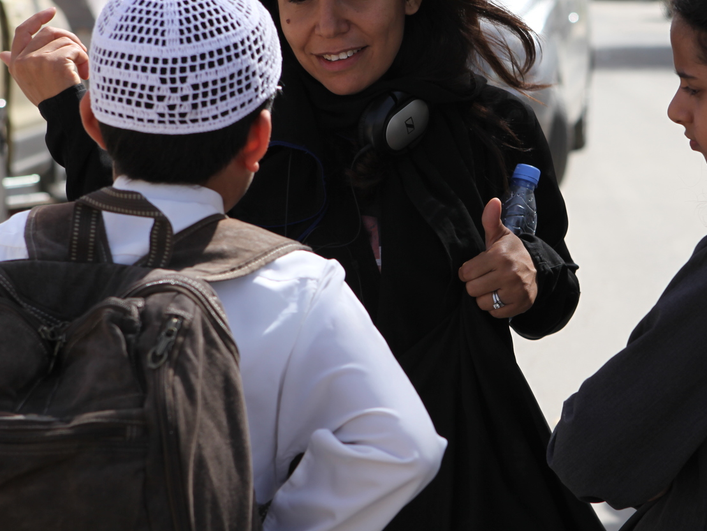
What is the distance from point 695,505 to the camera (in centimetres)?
166

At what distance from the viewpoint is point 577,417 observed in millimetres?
1669

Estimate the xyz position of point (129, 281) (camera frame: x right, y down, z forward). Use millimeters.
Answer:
(-237, 16, 1349)

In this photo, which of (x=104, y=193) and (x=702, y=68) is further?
(x=702, y=68)

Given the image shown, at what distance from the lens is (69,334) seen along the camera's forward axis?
4.27 ft

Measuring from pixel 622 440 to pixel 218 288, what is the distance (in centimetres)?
58

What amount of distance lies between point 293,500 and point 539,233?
39.1 inches

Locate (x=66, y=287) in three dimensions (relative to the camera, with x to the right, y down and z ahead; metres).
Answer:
(-0.31, 0.02, 1.37)

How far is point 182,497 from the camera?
1.28 metres

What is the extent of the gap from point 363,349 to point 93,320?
329 millimetres

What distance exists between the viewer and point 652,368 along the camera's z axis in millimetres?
1607

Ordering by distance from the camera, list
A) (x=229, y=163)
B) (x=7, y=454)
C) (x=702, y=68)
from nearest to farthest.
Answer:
(x=7, y=454) < (x=229, y=163) < (x=702, y=68)

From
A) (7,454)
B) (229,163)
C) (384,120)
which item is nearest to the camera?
(7,454)

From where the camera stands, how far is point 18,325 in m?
1.30

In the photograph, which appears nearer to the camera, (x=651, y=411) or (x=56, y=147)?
(x=651, y=411)

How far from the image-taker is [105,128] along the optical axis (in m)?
1.47

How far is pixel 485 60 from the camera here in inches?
98.0

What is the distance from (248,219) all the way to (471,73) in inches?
20.1

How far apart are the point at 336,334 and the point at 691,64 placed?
29.0 inches

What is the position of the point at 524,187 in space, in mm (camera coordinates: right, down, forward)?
(308, -139, 2216)

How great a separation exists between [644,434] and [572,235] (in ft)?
20.1

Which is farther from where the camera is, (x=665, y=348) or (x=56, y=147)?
(x=56, y=147)

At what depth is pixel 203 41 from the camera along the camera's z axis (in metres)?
1.39
